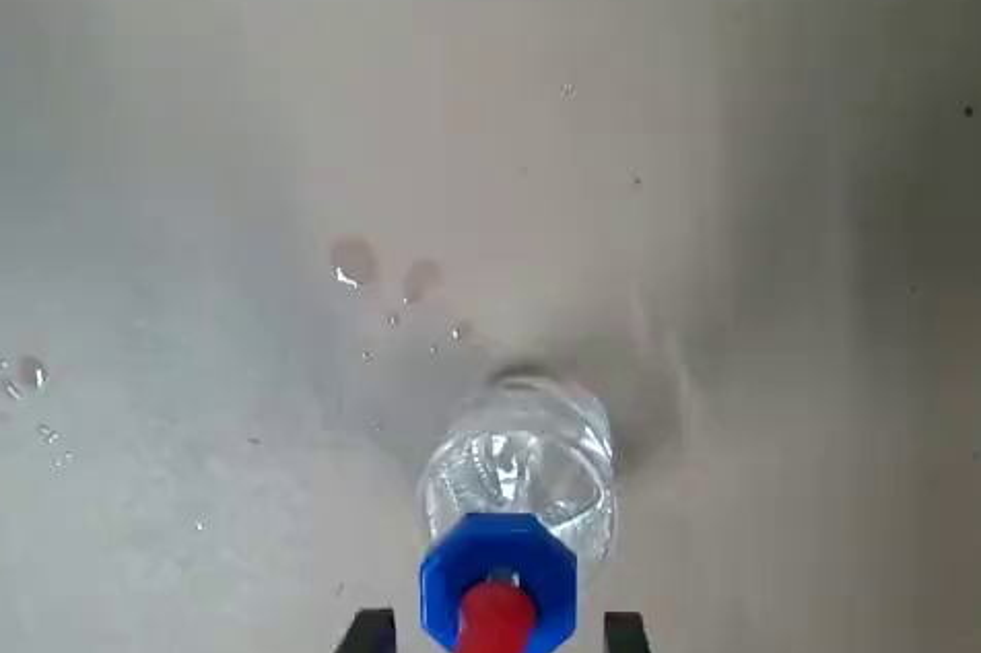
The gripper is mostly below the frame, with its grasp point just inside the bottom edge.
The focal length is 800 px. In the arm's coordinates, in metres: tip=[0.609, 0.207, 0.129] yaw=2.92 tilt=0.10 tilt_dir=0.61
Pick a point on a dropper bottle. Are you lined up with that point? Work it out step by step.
Dropper bottle: pixel (514, 511)
Where the gripper would land: (503, 647)
Offset right in the image ≈ -0.002 m
Offset up in the image ≈ 0.014 m
Image right, in the arm's axes = (cos(yaw), sin(yaw)) = (cos(2.92), sin(2.92)) = (-0.976, 0.220)
Image up, in the arm's axes = (-sin(yaw), cos(yaw)) = (-0.220, -0.976)
Move = offset right * image right + offset up * image up = -0.002 * (-0.976, 0.220) + 0.014 * (-0.220, -0.976) = (-0.001, -0.014) m
Target = tip + move = (0.609, 0.207) + (-0.001, -0.014) = (0.608, 0.193) m
Distance to move = sqrt((-0.001)^2 + (-0.014)^2) = 0.014 m
Lined up (within 0.02 m)? 0.014 < 0.02, so yes
